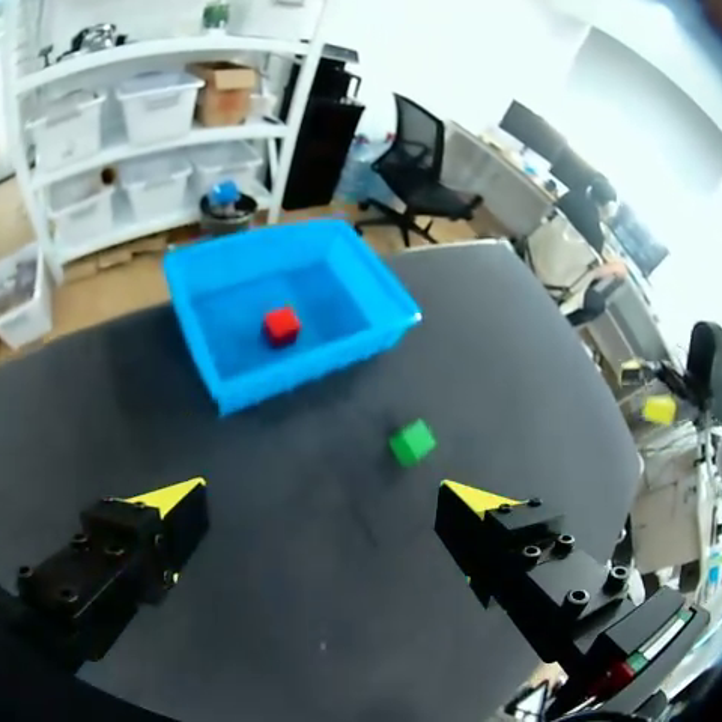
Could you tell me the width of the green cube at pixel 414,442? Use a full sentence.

The width of the green cube at pixel 414,442 is 4.5 cm.

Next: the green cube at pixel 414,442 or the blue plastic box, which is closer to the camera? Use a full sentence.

Depth-wise, of the green cube at pixel 414,442 and the blue plastic box, the nearer is the green cube.

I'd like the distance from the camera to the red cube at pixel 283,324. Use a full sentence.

From where the picture was taken, the red cube at pixel 283,324 is about 32.2 cm away.

